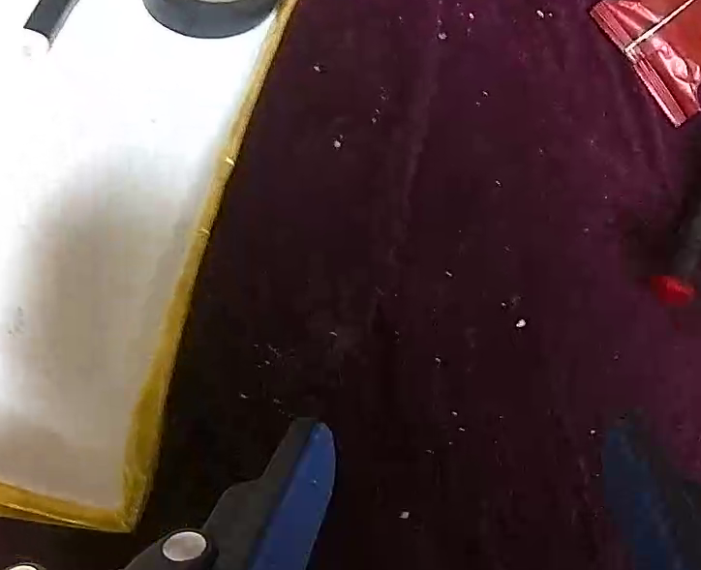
Prompt: Guess how far pixel (170, 26) is from the lens.
Response: 8 inches.

Prompt: quick q: pixel (85, 198) under 4 inches from the cam?
Response: No.

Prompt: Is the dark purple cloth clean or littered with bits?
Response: It is littered with small pale crumbs or specks.

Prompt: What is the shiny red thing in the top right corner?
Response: It looks like a red plastic or foil packet with a crimped edge.

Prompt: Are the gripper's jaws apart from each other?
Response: Yes, there is a wide gap between the two jaws.

Prompt: distance from camera to the maroon tablecloth at (458, 184)?
Response: 9 inches.

